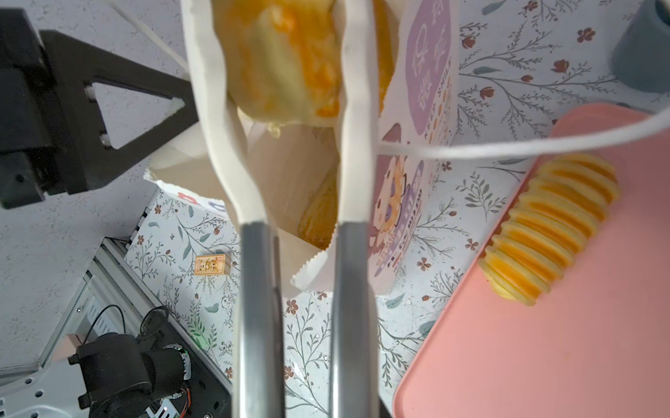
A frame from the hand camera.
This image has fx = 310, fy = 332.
Measured from the camera, the surface at (509, 208) is 351 mm away.
Checking the surface at (154, 280) against the surface at (443, 415), the one with less depth is the surface at (443, 415).
In the depth comparison of the surface at (278, 27) and the surface at (505, 174), the closer one is the surface at (278, 27).
